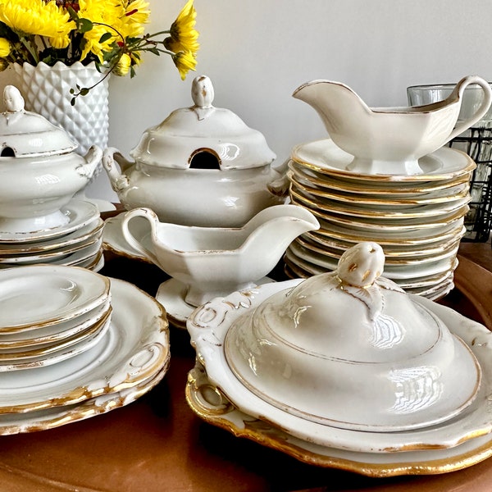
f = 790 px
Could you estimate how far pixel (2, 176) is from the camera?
About 30.7 in
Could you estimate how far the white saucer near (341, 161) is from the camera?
About 32.9 in
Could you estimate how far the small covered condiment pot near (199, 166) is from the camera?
About 35.0 in
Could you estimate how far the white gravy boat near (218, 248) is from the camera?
About 32.1 in
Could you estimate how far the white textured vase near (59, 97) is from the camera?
About 39.0 in
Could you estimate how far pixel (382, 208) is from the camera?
About 30.2 in
